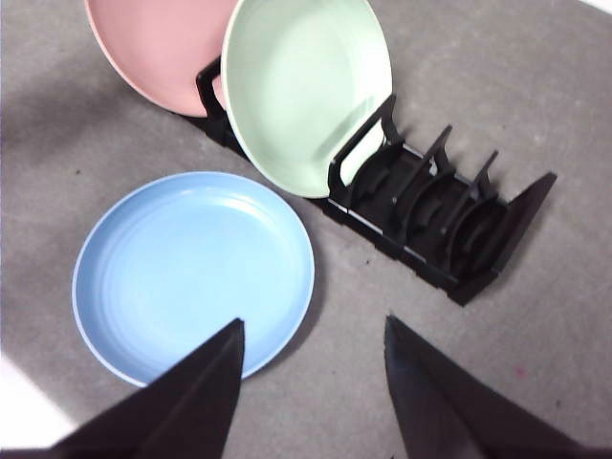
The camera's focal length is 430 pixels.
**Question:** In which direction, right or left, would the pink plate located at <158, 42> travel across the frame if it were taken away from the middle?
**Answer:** left

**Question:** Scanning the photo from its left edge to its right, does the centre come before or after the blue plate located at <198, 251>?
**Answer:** after

